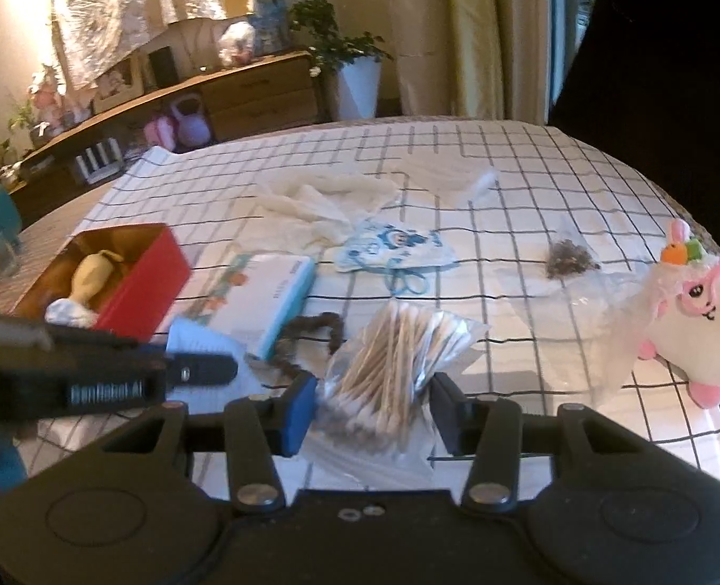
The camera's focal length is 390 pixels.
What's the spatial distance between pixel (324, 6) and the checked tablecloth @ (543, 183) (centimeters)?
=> 158.9 cm
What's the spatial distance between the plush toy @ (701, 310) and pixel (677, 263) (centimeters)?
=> 3.7 cm
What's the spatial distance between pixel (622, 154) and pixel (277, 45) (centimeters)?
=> 167.1 cm
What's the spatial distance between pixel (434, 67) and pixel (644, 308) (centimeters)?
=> 160.7 cm
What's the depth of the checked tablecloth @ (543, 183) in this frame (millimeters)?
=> 430 mm
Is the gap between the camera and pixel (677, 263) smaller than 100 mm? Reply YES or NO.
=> NO
